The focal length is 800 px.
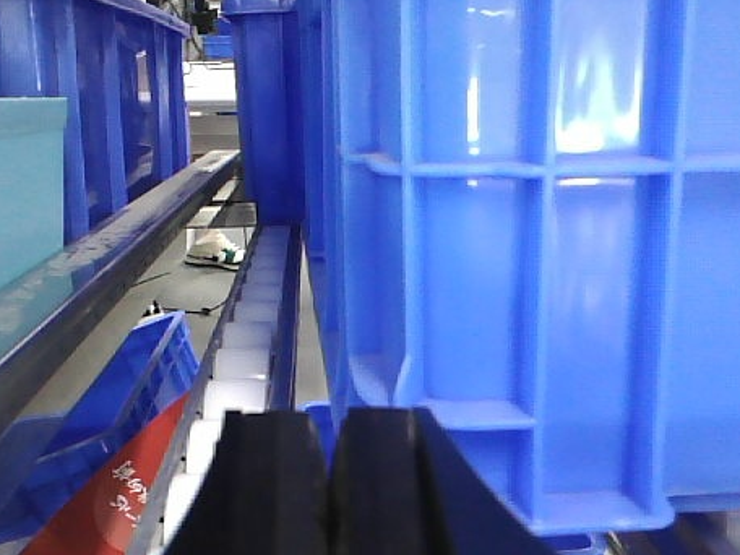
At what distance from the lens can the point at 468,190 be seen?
0.189 m

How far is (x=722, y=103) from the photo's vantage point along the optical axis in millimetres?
191

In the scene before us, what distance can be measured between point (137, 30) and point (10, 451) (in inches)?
15.48

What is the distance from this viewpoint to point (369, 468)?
0.095 metres

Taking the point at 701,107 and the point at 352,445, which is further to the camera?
the point at 701,107

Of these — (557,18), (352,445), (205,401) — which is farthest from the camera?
(205,401)

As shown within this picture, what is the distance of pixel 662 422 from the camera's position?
20.6 centimetres

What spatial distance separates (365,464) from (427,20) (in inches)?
4.62

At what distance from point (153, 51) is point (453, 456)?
23.91 inches

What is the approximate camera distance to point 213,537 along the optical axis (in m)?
0.082

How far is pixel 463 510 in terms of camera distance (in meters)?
0.086

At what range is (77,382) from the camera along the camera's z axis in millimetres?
380

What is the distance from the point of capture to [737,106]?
0.628 feet

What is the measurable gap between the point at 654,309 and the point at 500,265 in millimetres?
38

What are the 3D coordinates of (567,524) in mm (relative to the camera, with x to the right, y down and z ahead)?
(49, 62, 209)

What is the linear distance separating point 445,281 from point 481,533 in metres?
0.118

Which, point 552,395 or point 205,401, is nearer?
point 552,395

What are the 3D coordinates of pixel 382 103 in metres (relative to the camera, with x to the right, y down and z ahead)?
(0.003, -0.043, 0.196)

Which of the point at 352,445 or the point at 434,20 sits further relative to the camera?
the point at 434,20

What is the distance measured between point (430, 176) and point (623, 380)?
72 mm

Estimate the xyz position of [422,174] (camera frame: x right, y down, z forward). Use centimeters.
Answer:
(1.2, -2.4, 18.6)

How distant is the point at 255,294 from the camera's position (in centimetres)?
50.8

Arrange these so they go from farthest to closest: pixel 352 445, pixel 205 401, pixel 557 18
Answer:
pixel 205 401
pixel 557 18
pixel 352 445
